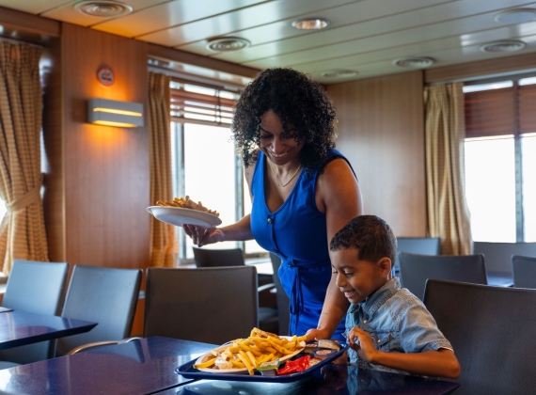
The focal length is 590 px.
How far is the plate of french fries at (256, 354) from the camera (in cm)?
125.9
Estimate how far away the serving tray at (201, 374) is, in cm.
115.2
